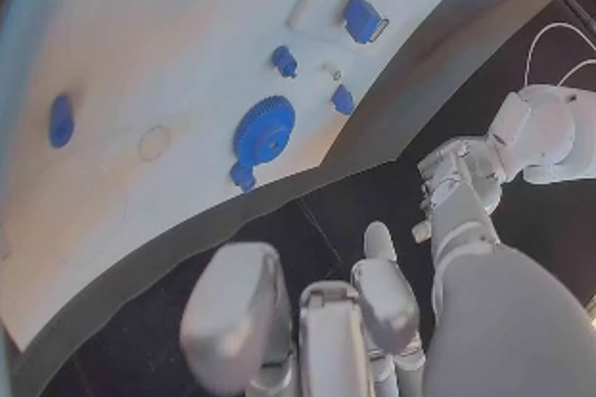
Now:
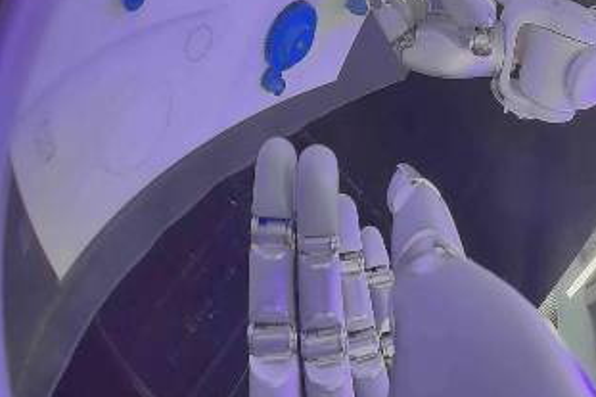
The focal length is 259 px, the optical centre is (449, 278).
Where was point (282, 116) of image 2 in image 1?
[254, 201]
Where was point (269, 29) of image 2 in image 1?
[237, 126]
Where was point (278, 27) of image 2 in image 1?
[249, 124]
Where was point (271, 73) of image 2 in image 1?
[240, 168]
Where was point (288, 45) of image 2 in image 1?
[260, 142]
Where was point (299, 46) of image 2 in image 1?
[273, 145]
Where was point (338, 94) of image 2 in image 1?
[320, 177]
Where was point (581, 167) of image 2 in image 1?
[563, 262]
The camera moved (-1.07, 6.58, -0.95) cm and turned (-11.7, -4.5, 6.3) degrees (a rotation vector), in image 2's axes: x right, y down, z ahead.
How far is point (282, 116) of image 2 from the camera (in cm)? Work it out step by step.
In image 1: (254, 201)
Lens distortion: too large to triangulate
Depth: about 27.3 cm
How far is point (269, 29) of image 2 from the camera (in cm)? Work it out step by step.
In image 1: (237, 126)
Lens distortion: too large to triangulate
Depth: about 15.2 cm
